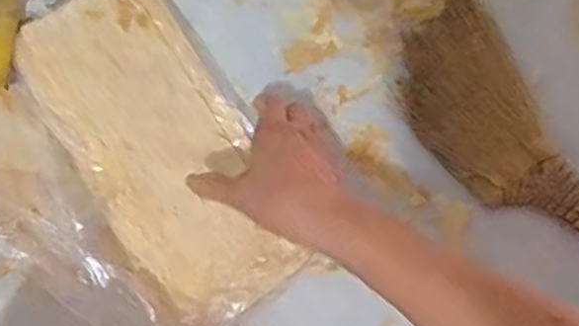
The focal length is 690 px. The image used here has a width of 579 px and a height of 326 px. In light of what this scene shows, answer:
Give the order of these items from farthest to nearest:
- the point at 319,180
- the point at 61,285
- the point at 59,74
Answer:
the point at 59,74, the point at 61,285, the point at 319,180

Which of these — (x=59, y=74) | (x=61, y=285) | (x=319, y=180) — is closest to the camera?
(x=319, y=180)

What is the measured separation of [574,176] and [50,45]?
0.466 m

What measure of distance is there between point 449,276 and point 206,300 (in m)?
0.238

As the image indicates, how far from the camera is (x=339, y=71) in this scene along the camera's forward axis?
2.071ft

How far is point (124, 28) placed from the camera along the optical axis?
0.607m

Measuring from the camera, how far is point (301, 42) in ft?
2.077

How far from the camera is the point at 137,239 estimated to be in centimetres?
57.3

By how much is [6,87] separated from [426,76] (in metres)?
0.370

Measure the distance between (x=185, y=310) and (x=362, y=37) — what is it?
0.949ft

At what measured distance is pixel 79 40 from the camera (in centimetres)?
59.7

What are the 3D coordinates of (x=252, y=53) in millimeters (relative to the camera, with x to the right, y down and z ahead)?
(-34, -100, 627)

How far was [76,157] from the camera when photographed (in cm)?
57.8

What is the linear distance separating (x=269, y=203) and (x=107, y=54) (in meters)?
0.236

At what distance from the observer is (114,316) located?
1.763 ft

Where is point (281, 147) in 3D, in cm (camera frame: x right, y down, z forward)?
(-0.6, -1.1, 48.8)

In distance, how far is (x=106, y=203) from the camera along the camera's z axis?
0.573 metres

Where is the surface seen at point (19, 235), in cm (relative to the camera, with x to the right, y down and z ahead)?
(-20.5, 5.5, 51.6)

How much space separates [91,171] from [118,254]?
0.074 metres

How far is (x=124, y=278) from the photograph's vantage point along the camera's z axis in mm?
542

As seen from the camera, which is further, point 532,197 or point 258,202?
point 532,197

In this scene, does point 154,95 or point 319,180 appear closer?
point 319,180

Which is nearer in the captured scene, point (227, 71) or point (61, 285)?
point (61, 285)
